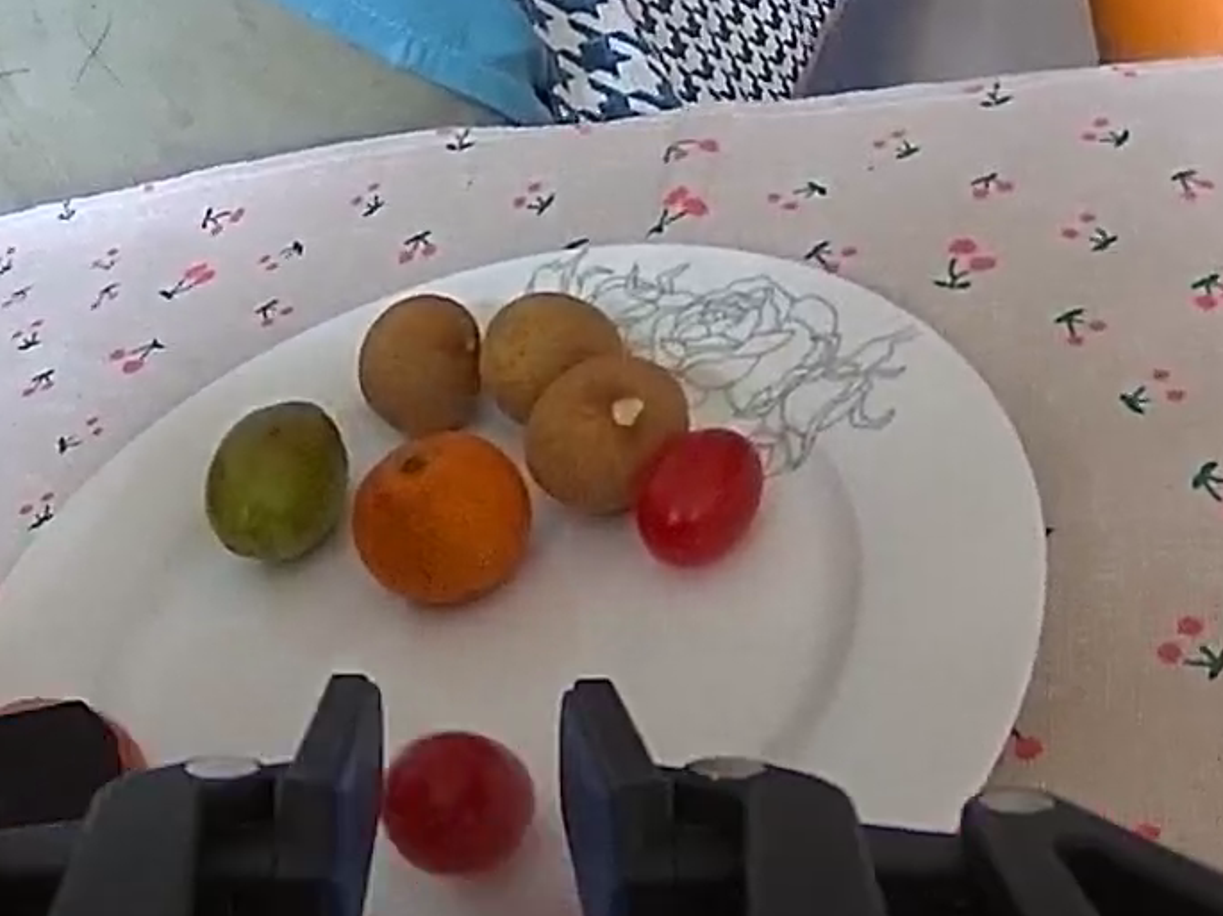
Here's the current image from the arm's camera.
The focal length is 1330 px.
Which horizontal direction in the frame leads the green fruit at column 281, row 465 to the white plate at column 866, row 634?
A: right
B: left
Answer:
A: right
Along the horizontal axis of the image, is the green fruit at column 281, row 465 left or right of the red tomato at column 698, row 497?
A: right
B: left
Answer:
B: left
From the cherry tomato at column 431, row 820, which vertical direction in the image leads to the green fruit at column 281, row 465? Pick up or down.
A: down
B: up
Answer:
B: up
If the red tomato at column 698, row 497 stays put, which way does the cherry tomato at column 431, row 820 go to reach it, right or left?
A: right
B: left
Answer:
A: right
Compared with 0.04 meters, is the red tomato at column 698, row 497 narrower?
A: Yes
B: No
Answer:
A: Yes
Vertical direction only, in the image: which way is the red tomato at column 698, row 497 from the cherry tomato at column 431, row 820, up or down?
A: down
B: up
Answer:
B: up
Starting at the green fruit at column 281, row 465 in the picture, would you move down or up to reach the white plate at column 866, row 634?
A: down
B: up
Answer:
A: down
